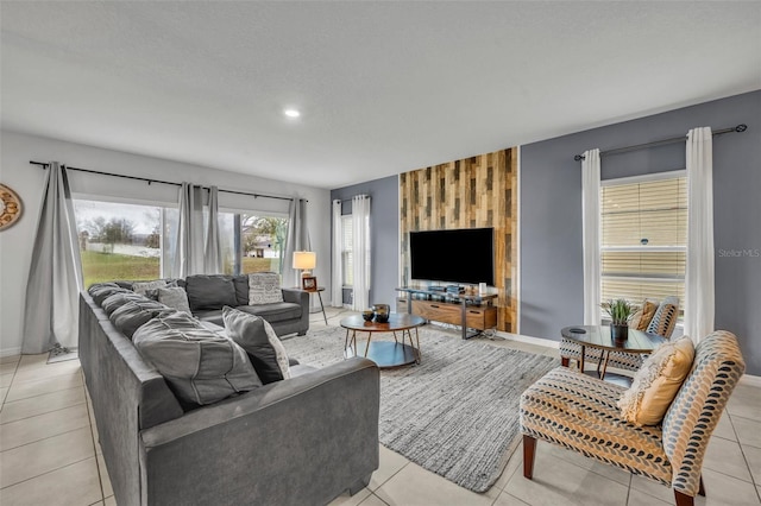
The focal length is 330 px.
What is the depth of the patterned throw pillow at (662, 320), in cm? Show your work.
Opposite edges: (675, 296), (658, 335)
Real span ~ 35.7 cm
Span in pixels = sqrt((675 - 658)**2 + (335 - 296)**2) = 43 px
Distance from the camera = focal length * real span / span in pixels = 330 * 35.7 / 43 = 274.0 cm
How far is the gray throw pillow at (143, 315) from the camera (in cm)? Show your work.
Opposite edges: (116, 330), (159, 302)
Real span ~ 27.0 cm
Span in pixels = sqrt((159 - 116)**2 + (330 - 302)**2) = 51 px
Distance from the camera = focal length * real span / span in pixels = 330 * 27.0 / 51 = 174.7 cm
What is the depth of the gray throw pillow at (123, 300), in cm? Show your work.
Opposite edges: (103, 311), (143, 295)
Real span ~ 29.6 cm
Span in pixels = sqrt((143 - 103)**2 + (311 - 295)**2) = 43 px
Distance from the camera = focal length * real span / span in pixels = 330 * 29.6 / 43 = 227.2 cm
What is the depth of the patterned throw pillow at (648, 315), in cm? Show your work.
Opposite edges: (652, 301), (640, 330)
Real span ~ 28.2 cm
Span in pixels = sqrt((652 - 640)**2 + (330 - 301)**2) = 31 px
Distance from the camera = focal length * real span / span in pixels = 330 * 28.2 / 31 = 300.2 cm
